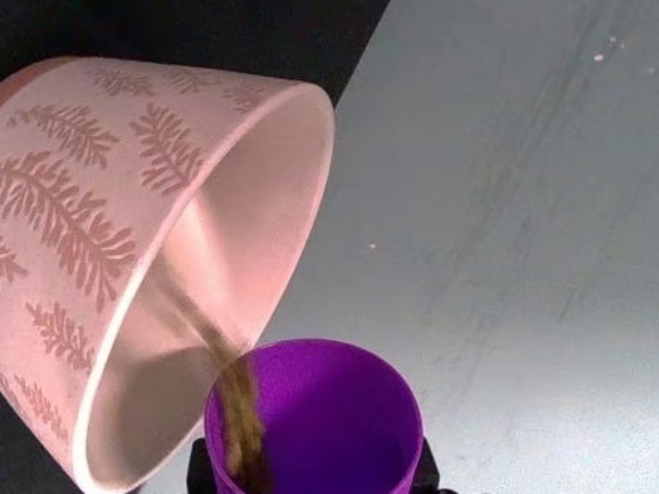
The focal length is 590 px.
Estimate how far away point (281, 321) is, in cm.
75.9
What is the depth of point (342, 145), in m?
0.76
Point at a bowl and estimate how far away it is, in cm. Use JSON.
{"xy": [46, 212], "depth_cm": 13.2}
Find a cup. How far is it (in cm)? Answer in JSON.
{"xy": [315, 466], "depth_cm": 16.9}
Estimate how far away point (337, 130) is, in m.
0.76
